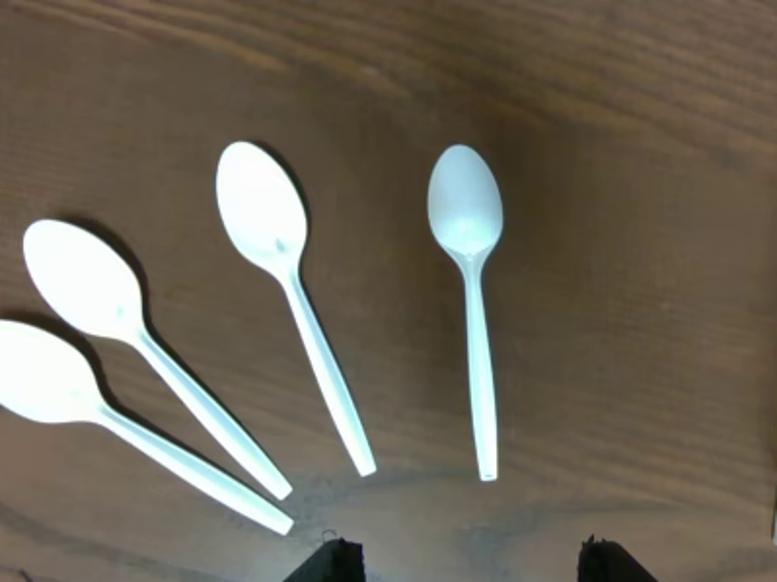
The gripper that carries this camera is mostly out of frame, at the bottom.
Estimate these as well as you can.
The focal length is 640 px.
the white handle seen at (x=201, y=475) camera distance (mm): 293
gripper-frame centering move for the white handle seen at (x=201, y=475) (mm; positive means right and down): (-122, 109)
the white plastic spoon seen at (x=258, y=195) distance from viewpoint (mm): 307
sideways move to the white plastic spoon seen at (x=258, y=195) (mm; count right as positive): -100
